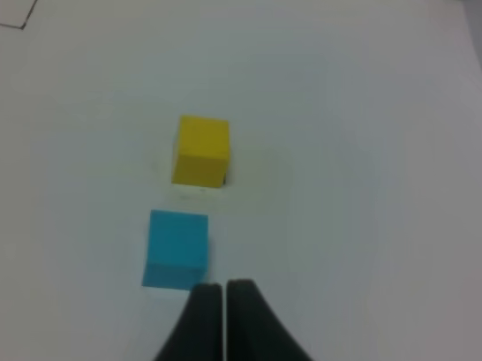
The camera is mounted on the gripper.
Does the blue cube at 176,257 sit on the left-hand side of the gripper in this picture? yes
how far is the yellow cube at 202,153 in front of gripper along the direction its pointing 28.1 centimetres
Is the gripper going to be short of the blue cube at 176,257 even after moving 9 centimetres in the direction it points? yes
